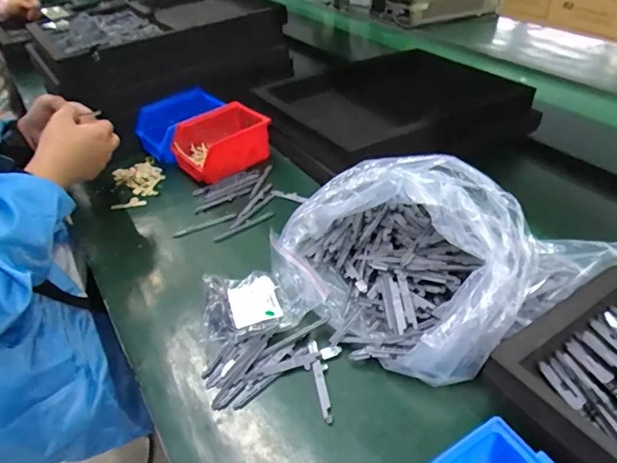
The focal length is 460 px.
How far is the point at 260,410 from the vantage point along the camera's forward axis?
43.3 cm

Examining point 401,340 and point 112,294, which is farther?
point 112,294

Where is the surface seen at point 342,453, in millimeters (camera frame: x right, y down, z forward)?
(29, 191, 393)

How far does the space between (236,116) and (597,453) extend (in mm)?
654

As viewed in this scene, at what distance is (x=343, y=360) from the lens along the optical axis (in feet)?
1.551

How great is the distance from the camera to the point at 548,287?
448 millimetres

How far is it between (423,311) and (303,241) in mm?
155

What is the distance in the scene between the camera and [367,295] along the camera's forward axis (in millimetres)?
487

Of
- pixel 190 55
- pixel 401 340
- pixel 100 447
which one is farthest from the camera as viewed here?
pixel 190 55

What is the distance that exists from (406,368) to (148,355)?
0.269 metres

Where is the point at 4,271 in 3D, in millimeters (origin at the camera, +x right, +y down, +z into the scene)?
(-334, 44, 508)

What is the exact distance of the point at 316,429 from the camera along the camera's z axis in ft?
1.354

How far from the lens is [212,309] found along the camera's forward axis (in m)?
0.502

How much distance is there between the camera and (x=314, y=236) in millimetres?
535

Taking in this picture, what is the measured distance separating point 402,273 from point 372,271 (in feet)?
0.106

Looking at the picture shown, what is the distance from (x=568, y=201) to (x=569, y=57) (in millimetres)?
534

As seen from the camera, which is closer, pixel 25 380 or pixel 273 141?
pixel 25 380

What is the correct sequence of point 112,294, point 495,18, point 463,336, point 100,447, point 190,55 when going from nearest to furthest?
point 463,336
point 112,294
point 100,447
point 190,55
point 495,18

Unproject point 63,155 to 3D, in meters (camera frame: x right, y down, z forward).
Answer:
(-0.312, -0.097, 0.591)

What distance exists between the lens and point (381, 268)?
0.501 meters

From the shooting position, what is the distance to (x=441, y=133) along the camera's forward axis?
0.804 metres

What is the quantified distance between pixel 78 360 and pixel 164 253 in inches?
8.86

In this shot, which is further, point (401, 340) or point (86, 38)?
point (86, 38)
